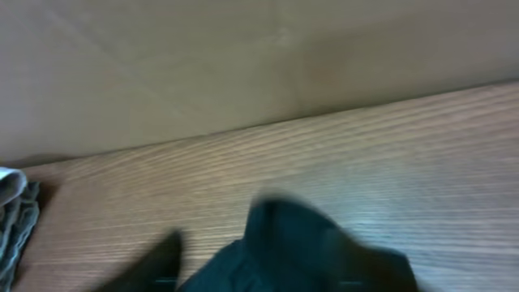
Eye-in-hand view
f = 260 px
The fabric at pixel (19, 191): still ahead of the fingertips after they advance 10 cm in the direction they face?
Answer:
Yep
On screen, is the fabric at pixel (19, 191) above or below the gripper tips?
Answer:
Above
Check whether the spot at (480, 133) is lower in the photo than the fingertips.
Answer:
Nope
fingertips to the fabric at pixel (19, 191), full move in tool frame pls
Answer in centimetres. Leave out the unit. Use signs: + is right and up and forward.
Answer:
(-34.1, -14.3, 23.6)
